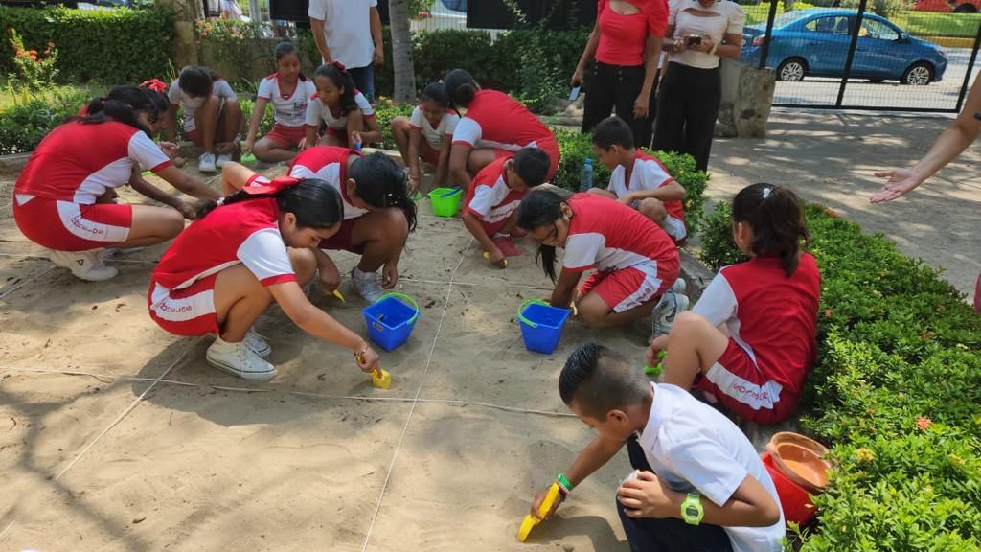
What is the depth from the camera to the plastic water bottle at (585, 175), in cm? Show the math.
Opposite edges: (588, 156), (585, 191)
Actual span across the view ≈ 25.2 cm
Apparent span = sqrt((588 - 585)^2 + (191 - 156)^2) = 35 px
Focal length ≈ 680 px
Distance from the camera = focal length * actual span / apparent span = 680 * 25.2 / 35 = 489.6 cm
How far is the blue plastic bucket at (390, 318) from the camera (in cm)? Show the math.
Opposite edges: (368, 336), (416, 303)
Actual span across the view ≈ 28.8 cm
Apparent span = sqrt((416 - 368)^2 + (336 - 303)^2) = 58 px
Distance from the camera = focal length * actual span / apparent span = 680 * 28.8 / 58 = 337.7 cm
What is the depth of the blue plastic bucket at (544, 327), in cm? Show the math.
Opposite edges: (545, 302), (530, 351)
Actual span across the view ≈ 25.1 cm
Apparent span = sqrt((545 - 530)^2 + (351 - 302)^2) = 51 px
Distance from the camera = focal length * actual span / apparent span = 680 * 25.1 / 51 = 334.7 cm
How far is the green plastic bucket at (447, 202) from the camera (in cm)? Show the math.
Opposite edges: (428, 197), (461, 197)
Actual span across the view ≈ 24.4 cm
Apparent span = 461 - 428 = 33 px
Distance from the camera = focal length * actual span / apparent span = 680 * 24.4 / 33 = 502.8 cm
